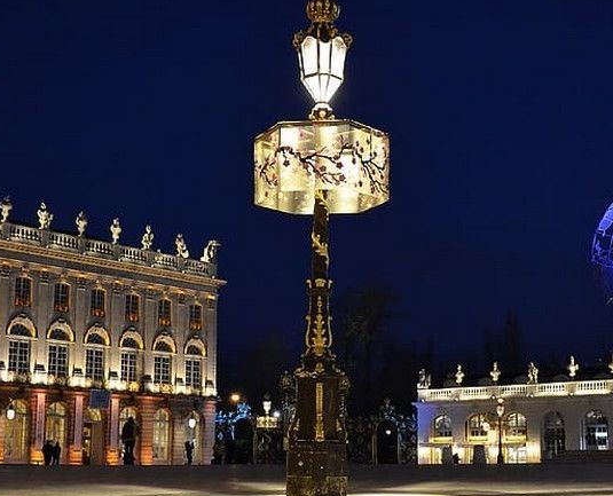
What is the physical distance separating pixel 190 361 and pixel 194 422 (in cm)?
449

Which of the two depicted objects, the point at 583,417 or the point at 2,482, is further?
the point at 583,417

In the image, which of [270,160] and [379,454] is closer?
[270,160]

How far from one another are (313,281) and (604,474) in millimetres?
14922

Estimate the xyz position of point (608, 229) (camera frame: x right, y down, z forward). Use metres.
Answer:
(11.77, -0.71, 44.91)

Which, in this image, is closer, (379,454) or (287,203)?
(287,203)

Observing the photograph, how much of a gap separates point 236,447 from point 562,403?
26.2m

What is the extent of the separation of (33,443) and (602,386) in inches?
1392

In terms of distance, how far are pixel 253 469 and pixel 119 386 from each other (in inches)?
1393

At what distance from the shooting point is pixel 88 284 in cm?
7140

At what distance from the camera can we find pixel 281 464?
50051 millimetres

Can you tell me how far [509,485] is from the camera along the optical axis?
21.7 metres

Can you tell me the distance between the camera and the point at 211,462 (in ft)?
238

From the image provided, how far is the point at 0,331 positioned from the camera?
215ft

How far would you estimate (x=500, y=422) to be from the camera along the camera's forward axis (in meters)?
69.2

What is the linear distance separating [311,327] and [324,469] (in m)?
1.94

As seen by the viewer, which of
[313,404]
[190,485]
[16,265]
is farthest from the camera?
[16,265]

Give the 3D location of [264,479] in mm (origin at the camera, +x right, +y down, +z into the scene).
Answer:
(-963, 5256, 26076)

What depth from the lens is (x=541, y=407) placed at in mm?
76789

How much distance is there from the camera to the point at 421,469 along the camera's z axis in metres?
35.9

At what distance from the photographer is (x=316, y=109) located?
16.3m

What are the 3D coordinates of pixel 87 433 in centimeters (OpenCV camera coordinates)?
(-1320, 1120, 6932)

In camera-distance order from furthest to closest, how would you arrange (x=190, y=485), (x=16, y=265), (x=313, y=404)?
(x=16, y=265) > (x=190, y=485) > (x=313, y=404)
